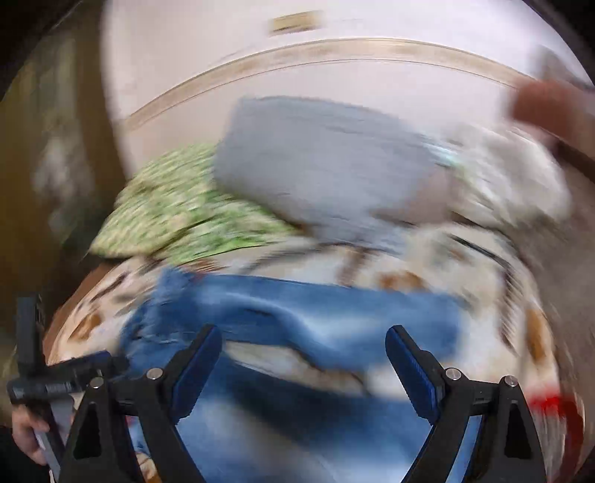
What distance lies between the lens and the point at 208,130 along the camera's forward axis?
858 millimetres

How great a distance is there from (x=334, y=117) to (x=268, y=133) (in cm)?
17.9

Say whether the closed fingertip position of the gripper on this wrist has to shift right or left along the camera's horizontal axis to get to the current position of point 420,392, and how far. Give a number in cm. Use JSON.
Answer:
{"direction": "right", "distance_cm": 4.4}

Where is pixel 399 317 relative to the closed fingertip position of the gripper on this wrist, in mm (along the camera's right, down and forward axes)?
(122, 33, 134)

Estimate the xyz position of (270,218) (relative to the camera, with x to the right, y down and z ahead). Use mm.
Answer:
(-78, -108, 566)

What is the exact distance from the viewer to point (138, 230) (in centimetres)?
55.2

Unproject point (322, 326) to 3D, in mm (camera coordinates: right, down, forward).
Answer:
(25, 77, 267)

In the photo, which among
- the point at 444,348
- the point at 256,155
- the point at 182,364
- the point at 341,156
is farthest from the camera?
the point at 256,155

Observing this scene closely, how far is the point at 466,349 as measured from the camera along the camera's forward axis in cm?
24.4

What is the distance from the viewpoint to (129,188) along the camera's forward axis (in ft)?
2.11

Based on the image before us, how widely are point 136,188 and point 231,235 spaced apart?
460 millimetres

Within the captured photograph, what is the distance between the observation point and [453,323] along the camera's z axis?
0.25 meters

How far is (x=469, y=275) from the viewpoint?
1.148 ft

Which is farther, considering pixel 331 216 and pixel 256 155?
pixel 256 155

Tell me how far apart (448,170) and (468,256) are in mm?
266

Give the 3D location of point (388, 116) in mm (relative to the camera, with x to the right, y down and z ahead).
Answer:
(217, -360, 454)

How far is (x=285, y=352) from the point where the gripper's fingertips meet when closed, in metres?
0.18

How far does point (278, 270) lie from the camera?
44.7cm

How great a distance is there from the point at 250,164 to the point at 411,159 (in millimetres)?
407

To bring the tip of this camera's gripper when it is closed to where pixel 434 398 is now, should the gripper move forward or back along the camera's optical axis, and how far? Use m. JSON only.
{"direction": "back", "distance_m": 0.070}

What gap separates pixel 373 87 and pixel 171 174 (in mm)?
767

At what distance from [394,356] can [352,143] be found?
0.49 m

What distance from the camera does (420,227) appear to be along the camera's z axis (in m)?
0.51

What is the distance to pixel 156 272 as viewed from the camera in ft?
1.60

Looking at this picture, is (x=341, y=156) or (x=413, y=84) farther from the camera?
(x=413, y=84)

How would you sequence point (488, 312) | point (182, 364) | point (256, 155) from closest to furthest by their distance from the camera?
point (182, 364), point (488, 312), point (256, 155)

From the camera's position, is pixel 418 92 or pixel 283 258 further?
pixel 418 92
